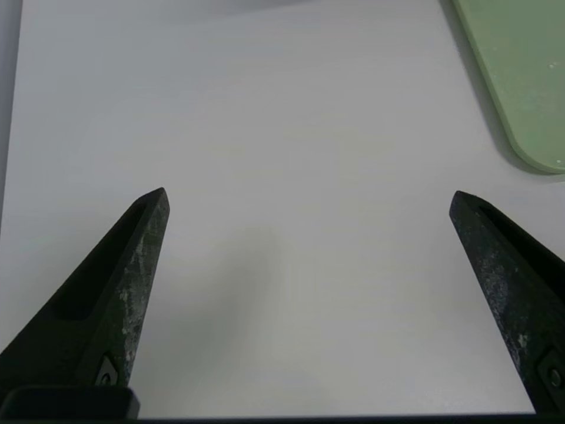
Operator: Tell me the distance between the point at (x=173, y=19) and the point at (x=283, y=99).
A. 6 inches B. 4 inches
Robot: A
Operator: Identify the one closer to the camera: the point at (x=283, y=283) or the point at (x=173, y=19).
A. the point at (x=283, y=283) B. the point at (x=173, y=19)
Robot: A
Operator: The point at (x=512, y=301) and the point at (x=183, y=30): which is further from the camera?
A. the point at (x=512, y=301) B. the point at (x=183, y=30)
Robot: B
Operator: Distance of the point at (x=283, y=283) relative to the point at (x=512, y=301)?
A. 8 inches B. 13 inches C. 5 inches
Robot: A
Operator: How far is the point at (x=283, y=99) from where the picture was taken?
A. 13 inches B. 22 inches
Robot: A
Operator: Give an estimate of the distance between the point at (x=454, y=327) and the point at (x=183, y=30).
A. 4 inches B. 7 inches C. 14 inches D. 2 inches
Robot: C
